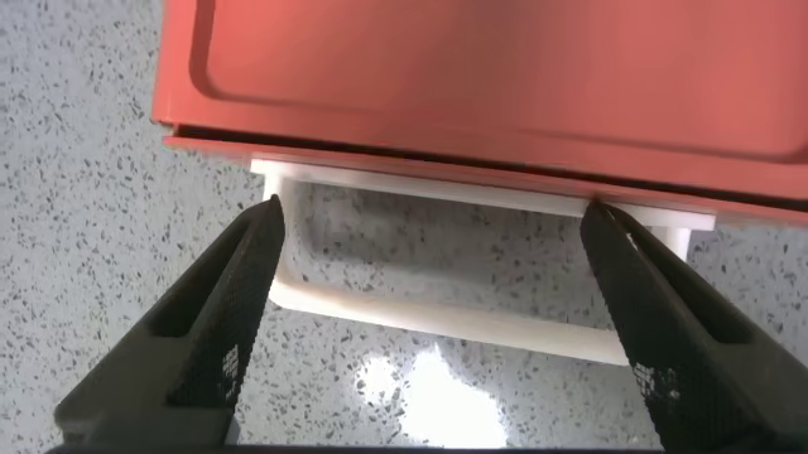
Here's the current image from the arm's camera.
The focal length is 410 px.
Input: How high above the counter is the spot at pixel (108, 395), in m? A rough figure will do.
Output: Roughly 0.13 metres.
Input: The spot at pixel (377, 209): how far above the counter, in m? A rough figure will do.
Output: Roughly 0.00 metres.
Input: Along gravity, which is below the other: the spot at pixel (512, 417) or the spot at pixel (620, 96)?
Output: The spot at pixel (512, 417).
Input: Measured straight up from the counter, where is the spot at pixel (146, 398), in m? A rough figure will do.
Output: Roughly 0.13 metres.
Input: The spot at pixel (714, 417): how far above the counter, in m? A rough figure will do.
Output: Roughly 0.11 metres.
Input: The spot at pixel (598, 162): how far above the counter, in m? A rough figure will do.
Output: Roughly 0.08 metres.
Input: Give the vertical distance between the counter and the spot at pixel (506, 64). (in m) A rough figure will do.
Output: Roughly 0.07 metres.
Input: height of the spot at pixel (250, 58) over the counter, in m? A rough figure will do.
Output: Roughly 0.08 metres.
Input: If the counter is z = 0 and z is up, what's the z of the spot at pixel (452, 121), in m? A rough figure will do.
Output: Roughly 0.08 metres.
